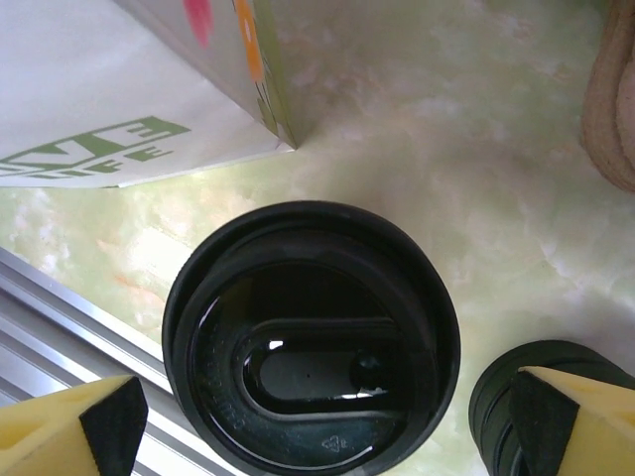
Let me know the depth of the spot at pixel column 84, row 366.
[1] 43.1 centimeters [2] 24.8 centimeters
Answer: [2]
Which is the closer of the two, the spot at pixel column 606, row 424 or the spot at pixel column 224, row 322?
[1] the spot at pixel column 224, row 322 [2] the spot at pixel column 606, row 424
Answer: [2]
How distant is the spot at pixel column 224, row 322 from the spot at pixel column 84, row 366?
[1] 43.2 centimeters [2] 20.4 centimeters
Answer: [2]
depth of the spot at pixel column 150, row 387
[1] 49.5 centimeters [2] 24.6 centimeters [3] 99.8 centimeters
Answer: [2]
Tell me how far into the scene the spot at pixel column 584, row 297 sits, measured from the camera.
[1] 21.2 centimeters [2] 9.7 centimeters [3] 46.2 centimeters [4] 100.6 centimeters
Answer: [1]
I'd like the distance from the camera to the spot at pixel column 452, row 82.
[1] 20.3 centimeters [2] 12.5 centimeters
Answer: [1]
